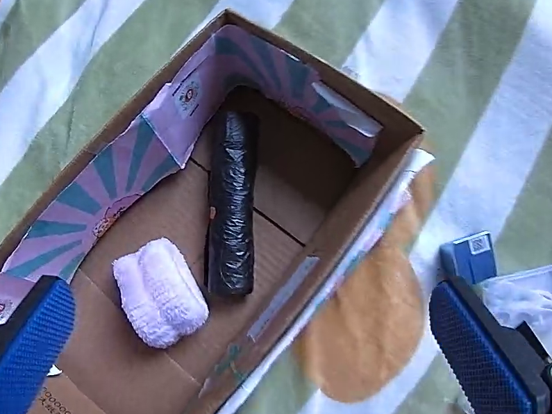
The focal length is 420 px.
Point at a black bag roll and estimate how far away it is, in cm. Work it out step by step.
Location: (230, 262)
Edges: (228, 297), (235, 111)
Size in the image = √((235 − 228)² + (297 − 111)²) = 186 px
Actual size ≈ 15.0 cm
Distance from the camera = focal length × actual size ÷ size in the image = 420 × 15.0 ÷ 186 = 33.9 cm
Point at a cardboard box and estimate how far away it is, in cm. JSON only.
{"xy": [122, 406], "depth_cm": 29.4}
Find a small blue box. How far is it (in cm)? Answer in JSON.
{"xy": [469, 258], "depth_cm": 29.0}
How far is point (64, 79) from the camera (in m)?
0.400
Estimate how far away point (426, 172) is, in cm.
33.9
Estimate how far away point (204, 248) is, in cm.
33.0
